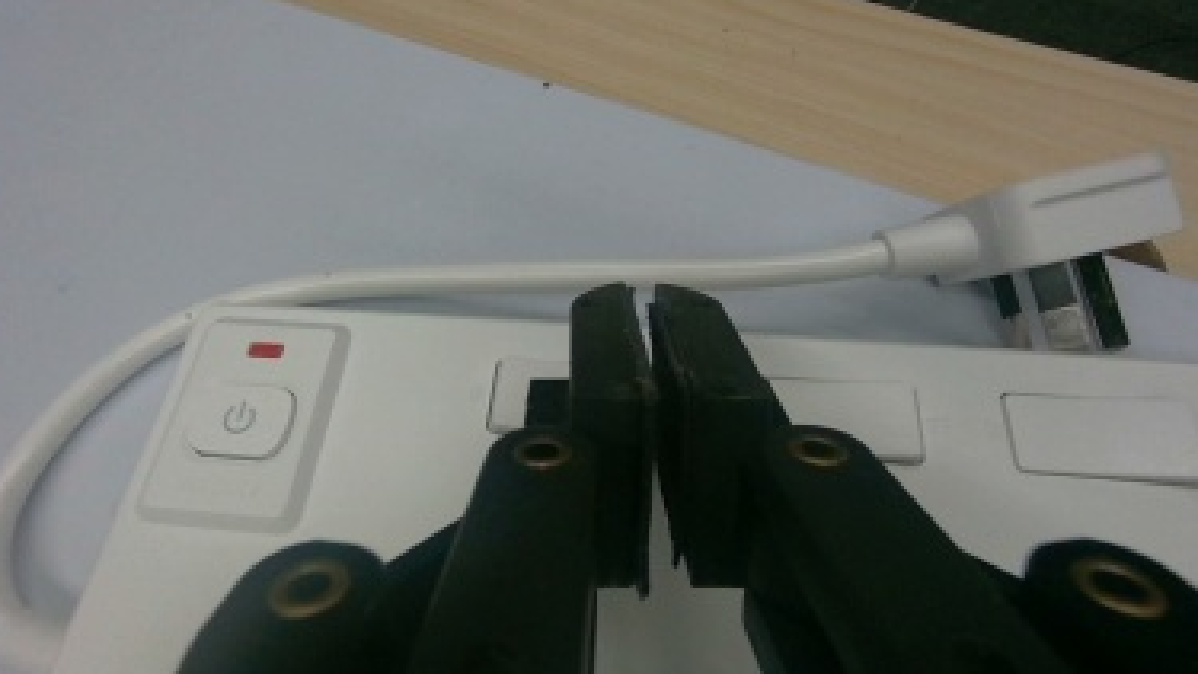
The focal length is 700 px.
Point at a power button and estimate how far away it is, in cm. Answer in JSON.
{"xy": [234, 413], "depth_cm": 12.3}
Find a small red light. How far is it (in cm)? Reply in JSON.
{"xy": [263, 349], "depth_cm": 12.9}
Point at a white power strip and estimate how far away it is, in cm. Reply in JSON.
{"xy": [333, 410], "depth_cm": 12.4}
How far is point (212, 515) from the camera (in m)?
0.115
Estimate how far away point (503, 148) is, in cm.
18.8
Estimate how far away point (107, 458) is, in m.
0.147
